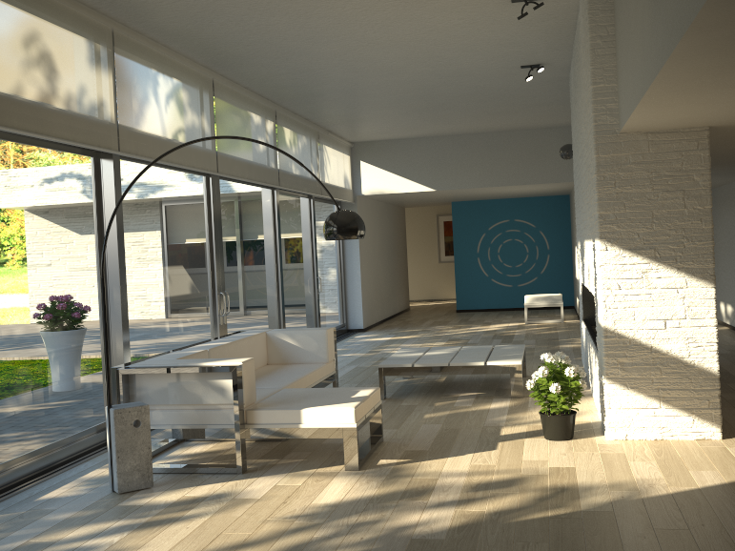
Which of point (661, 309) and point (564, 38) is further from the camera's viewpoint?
point (564, 38)

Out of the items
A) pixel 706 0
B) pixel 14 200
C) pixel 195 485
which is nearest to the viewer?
pixel 706 0

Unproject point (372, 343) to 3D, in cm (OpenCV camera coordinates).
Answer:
(7, 95, 1186)

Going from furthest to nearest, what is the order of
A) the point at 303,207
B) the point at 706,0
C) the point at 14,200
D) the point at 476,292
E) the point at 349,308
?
the point at 476,292 > the point at 349,308 > the point at 303,207 > the point at 14,200 > the point at 706,0

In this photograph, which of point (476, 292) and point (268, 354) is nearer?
point (268, 354)

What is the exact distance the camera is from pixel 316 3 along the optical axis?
595 centimetres

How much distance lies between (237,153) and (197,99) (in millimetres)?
1020

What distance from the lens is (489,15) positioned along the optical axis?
6.48 m

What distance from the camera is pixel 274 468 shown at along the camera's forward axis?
16.8ft

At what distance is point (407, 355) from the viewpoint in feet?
25.8

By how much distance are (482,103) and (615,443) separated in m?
6.03

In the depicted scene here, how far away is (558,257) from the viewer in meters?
16.3

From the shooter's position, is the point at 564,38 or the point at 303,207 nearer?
the point at 564,38

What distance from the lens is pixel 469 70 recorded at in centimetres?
843

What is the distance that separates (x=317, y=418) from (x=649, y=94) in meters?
2.57

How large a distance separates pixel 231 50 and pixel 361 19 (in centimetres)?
134

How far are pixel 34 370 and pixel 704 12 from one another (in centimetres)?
437

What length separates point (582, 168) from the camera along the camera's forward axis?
6.89 m

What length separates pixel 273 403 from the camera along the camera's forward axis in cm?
524

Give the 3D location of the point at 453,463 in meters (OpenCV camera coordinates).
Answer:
(0.51, 1.12, 5.02)

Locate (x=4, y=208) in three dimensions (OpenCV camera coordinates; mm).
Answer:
(-2170, -402, 5063)

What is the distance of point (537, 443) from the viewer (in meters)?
5.41

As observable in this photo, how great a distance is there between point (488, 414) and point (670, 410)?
1511mm
